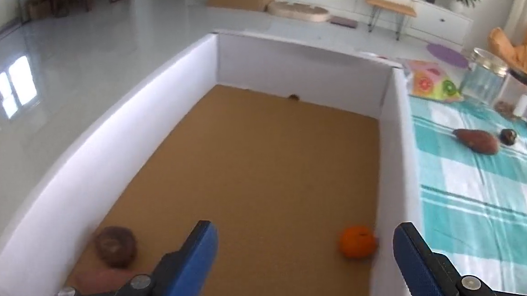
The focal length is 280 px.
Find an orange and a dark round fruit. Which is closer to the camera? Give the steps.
Orange: pixel (356, 241), depth ≈ 25.6 cm
Dark round fruit: pixel (116, 246), depth ≈ 20.8 cm
Depths: 20.8 < 25.6
Closer: dark round fruit
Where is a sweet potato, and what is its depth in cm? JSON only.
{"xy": [95, 279], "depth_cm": 19.0}
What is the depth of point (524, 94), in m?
0.505
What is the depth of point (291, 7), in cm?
248.2
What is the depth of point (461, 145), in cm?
44.3
